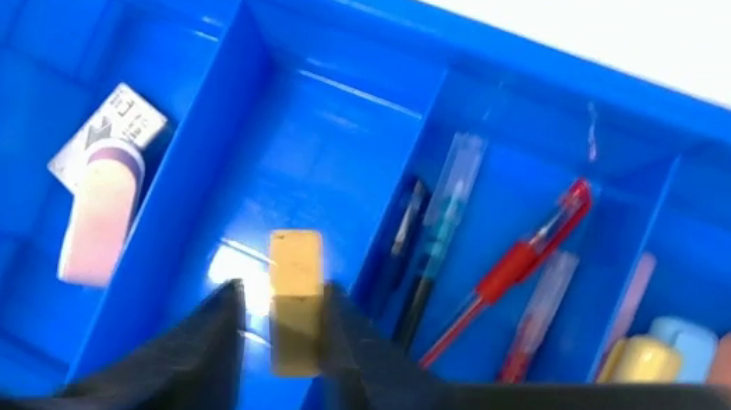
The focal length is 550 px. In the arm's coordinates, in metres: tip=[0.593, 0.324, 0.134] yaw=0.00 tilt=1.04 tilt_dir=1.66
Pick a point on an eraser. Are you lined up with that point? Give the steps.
Eraser: pixel (295, 251)
Spot straight below the gripper: (280, 293)
Error right in the image ≈ 0.005 m
Error up in the image ≈ 0.010 m
Image right, in the arm's axes = (cos(yaw), sin(yaw)) = (cos(0.00), sin(0.00)) = (1.000, 0.000)
Image up, in the arm's axes = (-sin(yaw), cos(yaw)) = (0.000, 1.000)
Move = error right × image right + error up × image up = 0.005 × (1.000, 0.000) + 0.010 × (0.000, 1.000) = (0.005, 0.010) m
Target = tip + move = (0.593, 0.324) + (0.005, 0.010) = (0.598, 0.334) m
Length of the move = √(0.005² + 0.010²) = 0.011 m
Lined up (within 0.02 m)? 0.011 < 0.02, so yes
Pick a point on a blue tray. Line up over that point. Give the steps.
Blue tray: pixel (310, 87)
Spot straight below the gripper: (280, 293)
Error right in the image ≈ -0.006 m, ignoring height (the point only appears right of the landing spot because of the viewpoint)
Error up in the image ≈ 0.100 m
Image right, in the arm's axes = (cos(yaw), sin(yaw)) = (cos(0.00), sin(0.00)) = (1.000, 0.000)
Image up, in the arm's axes = (-sin(yaw), cos(yaw)) = (0.000, 1.000)
Move = error right × image right + error up × image up = -0.006 × (1.000, 0.000) + 0.100 × (0.000, 1.000) = (-0.006, 0.100) m
Target = tip + move = (0.593, 0.324) + (-0.006, 0.100) = (0.587, 0.424) m
Length of the move = √((-0.006)² + 0.100²) = 0.100 m
Lined up to begin with (within 0.02 m)? 0.100 ≥ 0.02, so no
